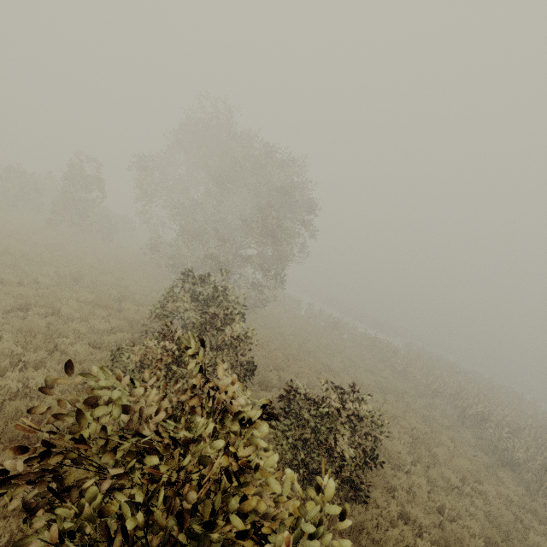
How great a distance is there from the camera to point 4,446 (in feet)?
15.9

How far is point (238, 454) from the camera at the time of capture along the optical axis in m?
3.19

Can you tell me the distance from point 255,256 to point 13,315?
1353 cm

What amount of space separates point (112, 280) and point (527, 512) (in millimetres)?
20260

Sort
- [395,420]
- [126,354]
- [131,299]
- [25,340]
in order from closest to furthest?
[126,354] < [25,340] < [395,420] < [131,299]

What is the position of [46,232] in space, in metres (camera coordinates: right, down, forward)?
(-15.70, -2.87, 18.92)

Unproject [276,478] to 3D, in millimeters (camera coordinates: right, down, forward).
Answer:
(25, 1706, 2279)

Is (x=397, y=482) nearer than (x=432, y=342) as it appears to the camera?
Yes

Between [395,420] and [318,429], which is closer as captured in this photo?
[318,429]

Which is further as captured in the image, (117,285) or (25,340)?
(117,285)

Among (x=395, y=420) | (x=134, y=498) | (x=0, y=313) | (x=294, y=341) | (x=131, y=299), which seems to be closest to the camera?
(x=134, y=498)

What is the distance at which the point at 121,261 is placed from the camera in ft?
66.1

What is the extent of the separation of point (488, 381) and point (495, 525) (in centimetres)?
3001

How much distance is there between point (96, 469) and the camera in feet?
7.04

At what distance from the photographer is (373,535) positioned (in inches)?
222

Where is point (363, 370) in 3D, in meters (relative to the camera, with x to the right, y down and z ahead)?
(5.92, 6.37, 17.95)

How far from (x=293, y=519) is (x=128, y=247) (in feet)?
90.9

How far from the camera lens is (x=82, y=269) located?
15.1 meters

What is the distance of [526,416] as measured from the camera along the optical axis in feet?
63.5

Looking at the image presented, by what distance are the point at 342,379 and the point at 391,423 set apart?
11.9 ft

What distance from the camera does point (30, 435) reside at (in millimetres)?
5102

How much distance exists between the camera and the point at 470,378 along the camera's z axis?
29312mm
